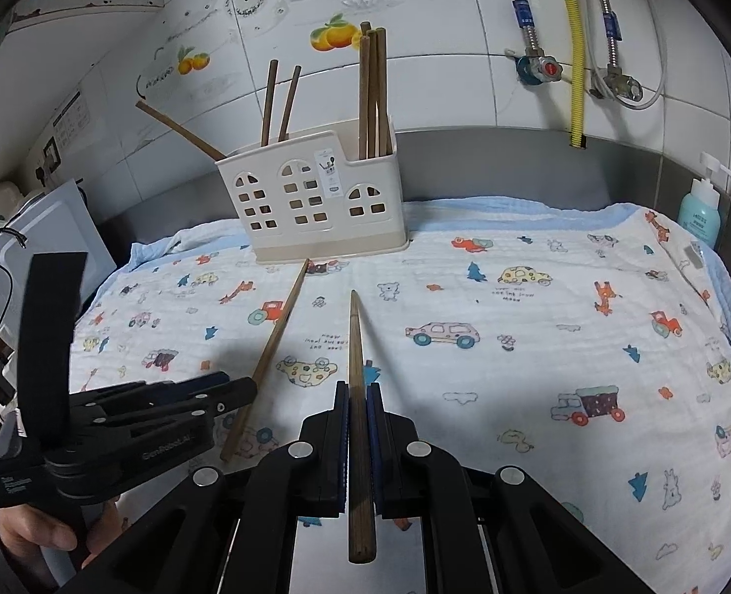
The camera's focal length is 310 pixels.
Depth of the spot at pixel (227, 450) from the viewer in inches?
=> roughly 6.7 inches
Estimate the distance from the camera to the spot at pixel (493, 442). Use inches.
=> roughly 6.0 inches
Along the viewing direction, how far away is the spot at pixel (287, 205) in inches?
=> roughly 12.3 inches
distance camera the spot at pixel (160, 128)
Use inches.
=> roughly 15.5 inches
